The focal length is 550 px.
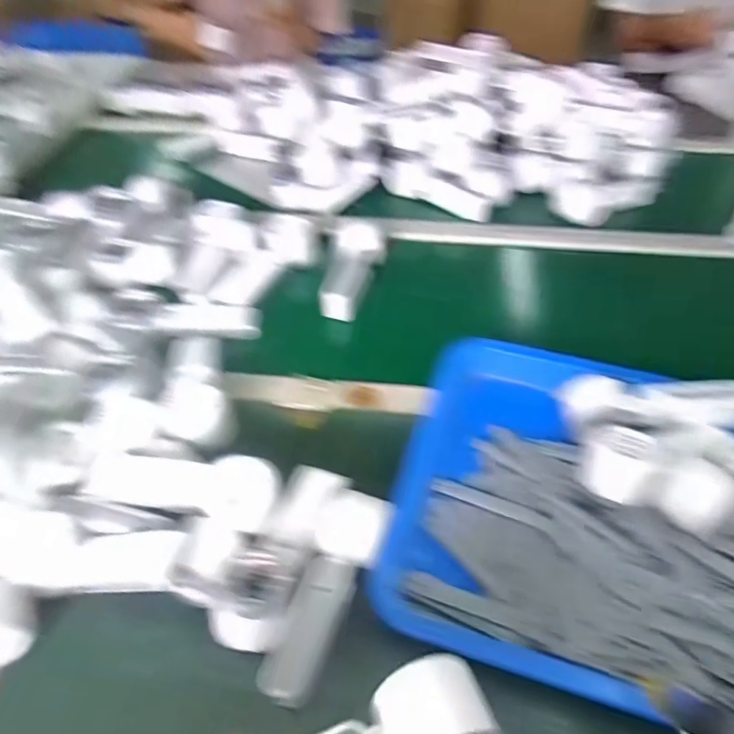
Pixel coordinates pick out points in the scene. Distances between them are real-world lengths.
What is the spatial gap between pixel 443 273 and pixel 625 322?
35.64 inches

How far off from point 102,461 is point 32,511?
0.242ft

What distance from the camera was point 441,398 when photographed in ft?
1.880

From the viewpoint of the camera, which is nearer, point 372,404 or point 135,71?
point 372,404

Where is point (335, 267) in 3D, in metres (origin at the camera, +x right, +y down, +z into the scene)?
(-0.041, -0.131, 0.726)

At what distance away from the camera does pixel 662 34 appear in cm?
150.2

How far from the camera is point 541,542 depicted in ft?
1.573

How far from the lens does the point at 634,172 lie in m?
0.930

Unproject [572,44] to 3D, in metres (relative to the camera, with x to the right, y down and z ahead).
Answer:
(0.875, -1.375, 2.344)

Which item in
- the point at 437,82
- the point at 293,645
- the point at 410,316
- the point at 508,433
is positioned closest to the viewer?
the point at 293,645

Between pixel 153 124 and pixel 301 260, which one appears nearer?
pixel 301 260

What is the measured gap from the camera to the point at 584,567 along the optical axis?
0.458m

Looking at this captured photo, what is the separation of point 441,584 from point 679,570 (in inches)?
7.65

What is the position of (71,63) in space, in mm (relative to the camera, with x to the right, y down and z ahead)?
(-691, -712, 1288)

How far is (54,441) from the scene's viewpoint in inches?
19.99

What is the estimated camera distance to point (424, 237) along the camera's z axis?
79.9cm

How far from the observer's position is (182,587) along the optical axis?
0.416 m

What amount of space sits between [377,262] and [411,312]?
314 mm

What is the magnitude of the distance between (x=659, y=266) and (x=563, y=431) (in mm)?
1294

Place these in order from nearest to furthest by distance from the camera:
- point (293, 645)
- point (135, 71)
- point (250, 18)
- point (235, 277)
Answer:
point (293, 645), point (235, 277), point (135, 71), point (250, 18)

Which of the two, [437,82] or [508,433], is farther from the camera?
[437,82]

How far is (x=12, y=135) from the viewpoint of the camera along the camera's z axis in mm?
1023

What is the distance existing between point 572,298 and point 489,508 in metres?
1.496
